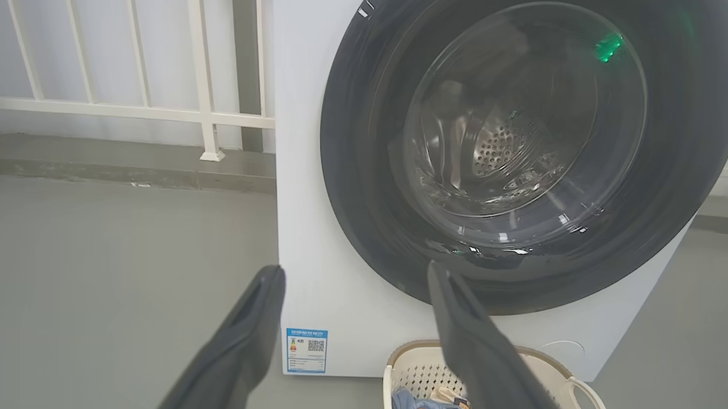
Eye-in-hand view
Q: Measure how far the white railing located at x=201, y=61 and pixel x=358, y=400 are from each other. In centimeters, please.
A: roughly 94.4 cm
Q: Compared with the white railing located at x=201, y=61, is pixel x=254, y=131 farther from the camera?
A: yes
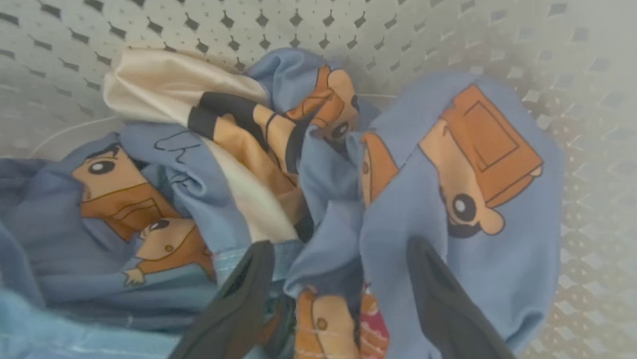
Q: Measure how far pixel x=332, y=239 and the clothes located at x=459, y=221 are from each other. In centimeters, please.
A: roughly 3.7 cm
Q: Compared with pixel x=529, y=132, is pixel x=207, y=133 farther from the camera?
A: yes
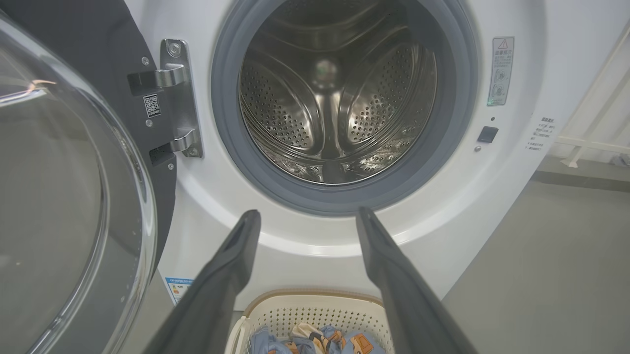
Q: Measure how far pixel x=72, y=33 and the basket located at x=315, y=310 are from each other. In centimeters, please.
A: roughly 50.4 cm
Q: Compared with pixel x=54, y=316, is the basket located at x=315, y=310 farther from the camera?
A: yes
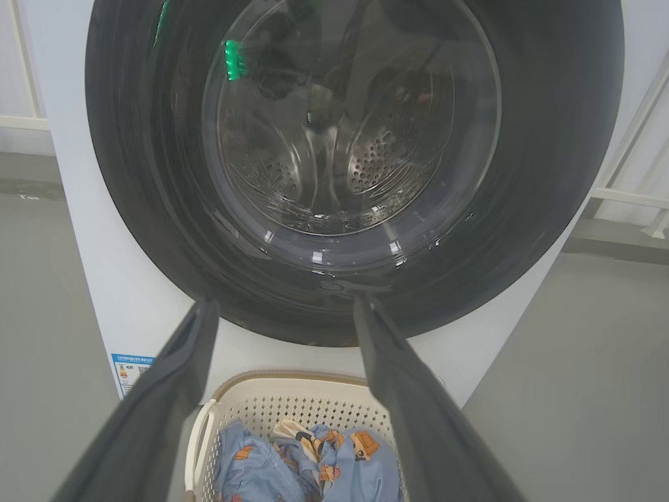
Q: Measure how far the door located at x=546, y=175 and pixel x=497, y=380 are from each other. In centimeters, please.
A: roughly 52.9 cm
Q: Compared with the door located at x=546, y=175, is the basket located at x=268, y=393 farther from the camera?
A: yes
